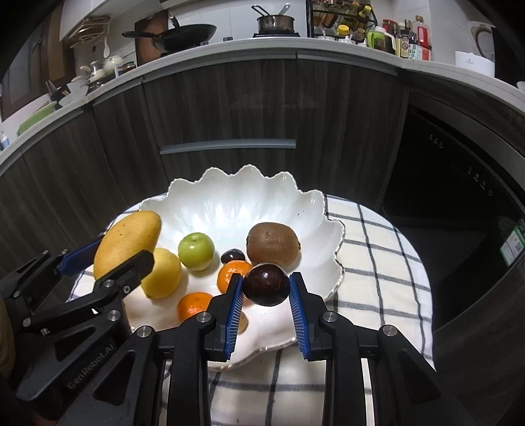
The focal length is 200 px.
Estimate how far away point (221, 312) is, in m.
0.08
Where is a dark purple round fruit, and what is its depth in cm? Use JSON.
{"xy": [266, 284], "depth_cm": 10.8}
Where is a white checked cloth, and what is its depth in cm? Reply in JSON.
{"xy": [377, 262], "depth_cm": 25.5}
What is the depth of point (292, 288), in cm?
10.6
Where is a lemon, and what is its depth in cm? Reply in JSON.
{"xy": [162, 279], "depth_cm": 20.3}
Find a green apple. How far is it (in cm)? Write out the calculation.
Pixel: (196, 251)
Edges: (188, 234), (205, 269)
Apparent span = √((205 − 188)² + (269 − 234)²) = 39 px
Actual span ≈ 4.8 cm
Distance = focal length × actual span / apparent span = 200 × 4.8 / 39 = 24.6 cm
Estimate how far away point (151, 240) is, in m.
0.14
